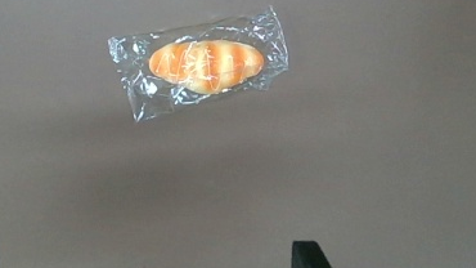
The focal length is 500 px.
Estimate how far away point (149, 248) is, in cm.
63.8
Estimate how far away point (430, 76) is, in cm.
62.0
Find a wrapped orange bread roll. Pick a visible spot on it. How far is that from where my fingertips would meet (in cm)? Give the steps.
Where the fingertips would meet: at (141, 222), depth ≈ 16.3 cm
Wrapped orange bread roll: at (203, 65), depth ≈ 58.9 cm
Ahead = object depth - fingertip depth = 58.9 - 16.3 = 42.6 cm
Right of the fingertips ≈ 4.2 cm
Down from the fingertips ≈ -4.9 cm
Total distance = sqrt(ahead^2 + right^2 + down^2) = sqrt(42.6^2 + 4.2^2 + (-4.9)^2) = 43.1 cm
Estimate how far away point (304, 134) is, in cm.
62.5
